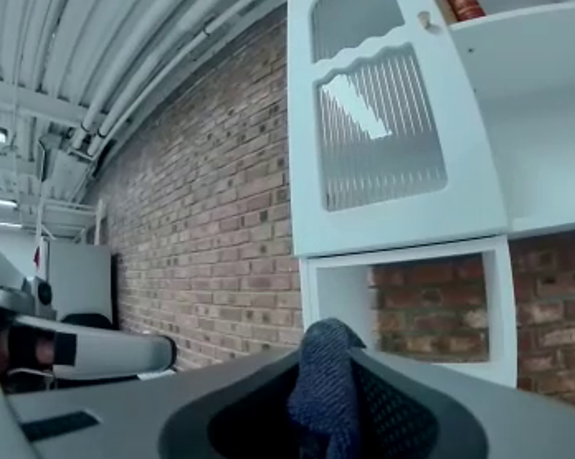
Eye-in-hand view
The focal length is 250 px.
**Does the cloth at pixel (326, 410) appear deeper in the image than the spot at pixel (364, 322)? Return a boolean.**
False

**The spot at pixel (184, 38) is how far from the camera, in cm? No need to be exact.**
124 centimetres.

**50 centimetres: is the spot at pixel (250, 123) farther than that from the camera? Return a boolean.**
True

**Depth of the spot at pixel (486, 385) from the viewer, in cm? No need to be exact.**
5 centimetres.

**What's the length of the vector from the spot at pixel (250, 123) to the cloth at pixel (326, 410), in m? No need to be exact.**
1.09 metres.

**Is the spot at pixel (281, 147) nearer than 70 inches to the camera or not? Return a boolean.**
True

